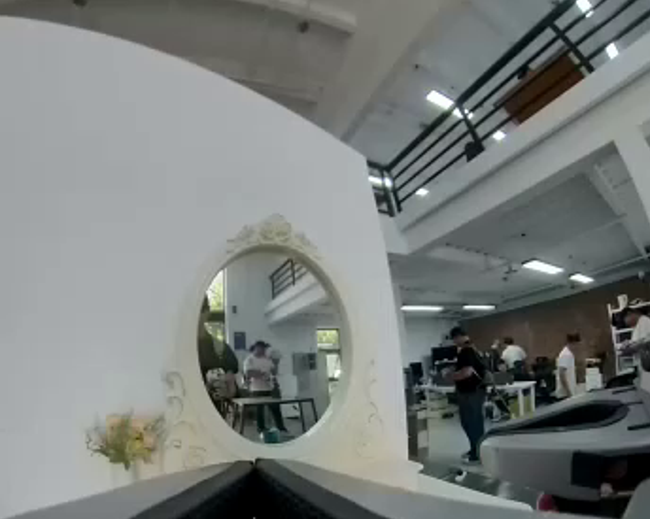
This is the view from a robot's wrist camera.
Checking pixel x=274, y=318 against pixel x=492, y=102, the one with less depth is pixel x=274, y=318.
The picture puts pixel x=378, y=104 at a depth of 478 centimetres.
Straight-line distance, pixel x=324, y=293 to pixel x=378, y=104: 480 centimetres.
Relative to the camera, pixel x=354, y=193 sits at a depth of 119 centimetres.
